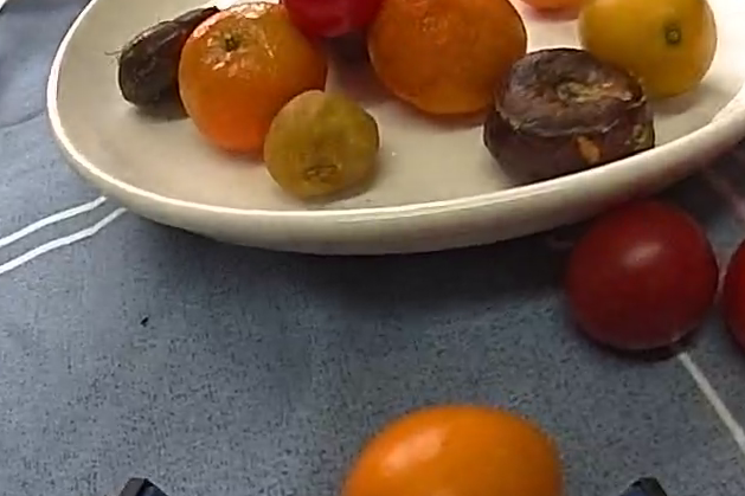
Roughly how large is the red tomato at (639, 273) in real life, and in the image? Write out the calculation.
Actual size ≈ 2.9 cm
Edge pixels: (618, 209), (664, 347)
Apparent size = √((664 − 618)² + (347 − 209)²) = 145 px
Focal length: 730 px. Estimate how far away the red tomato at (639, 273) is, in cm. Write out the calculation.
Distance from the camera = focal length × actual size / apparent size = 730 × 2.9 / 145 = 14.6 cm
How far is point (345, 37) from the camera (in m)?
0.19
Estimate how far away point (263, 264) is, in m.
0.18
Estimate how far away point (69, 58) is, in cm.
21.9
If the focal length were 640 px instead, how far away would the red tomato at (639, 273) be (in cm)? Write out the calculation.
Distance from the camera = focal length × actual size / apparent size = 640 × 2.9 / 145 = 12.8 cm
